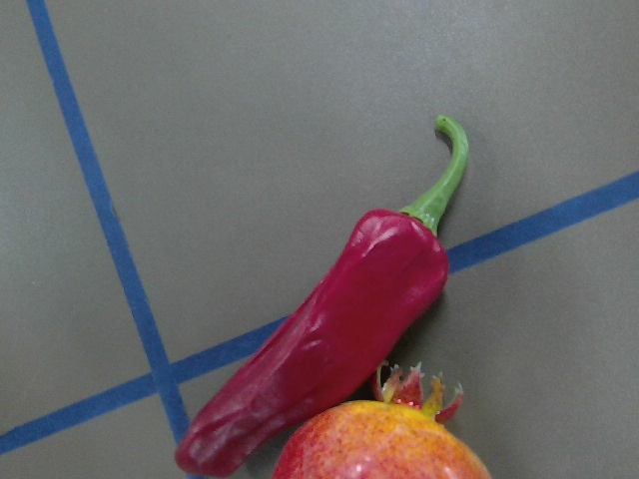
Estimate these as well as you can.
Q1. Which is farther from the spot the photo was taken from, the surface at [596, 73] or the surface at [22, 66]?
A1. The surface at [22, 66]

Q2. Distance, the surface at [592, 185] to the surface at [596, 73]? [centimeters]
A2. Roughly 4.6 cm

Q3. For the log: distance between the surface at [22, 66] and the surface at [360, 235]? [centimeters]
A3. Roughly 20.8 cm

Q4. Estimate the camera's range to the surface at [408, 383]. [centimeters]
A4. Roughly 16.5 cm

